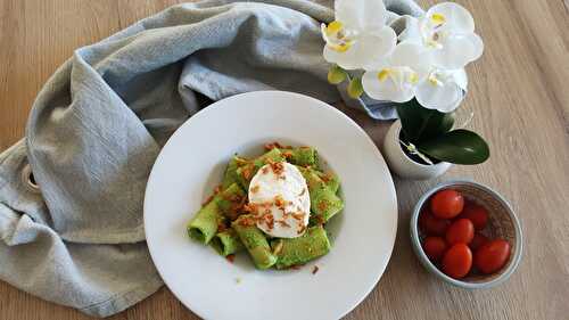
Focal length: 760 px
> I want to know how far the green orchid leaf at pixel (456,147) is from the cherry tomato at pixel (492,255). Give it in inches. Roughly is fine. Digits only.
5
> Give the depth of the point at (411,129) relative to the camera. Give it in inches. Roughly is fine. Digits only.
31
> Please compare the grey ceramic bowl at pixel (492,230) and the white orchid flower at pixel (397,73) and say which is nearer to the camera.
white orchid flower
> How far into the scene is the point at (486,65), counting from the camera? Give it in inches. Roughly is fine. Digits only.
36
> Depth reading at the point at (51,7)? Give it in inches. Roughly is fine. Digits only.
36
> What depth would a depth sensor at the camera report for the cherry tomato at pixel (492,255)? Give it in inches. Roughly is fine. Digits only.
31
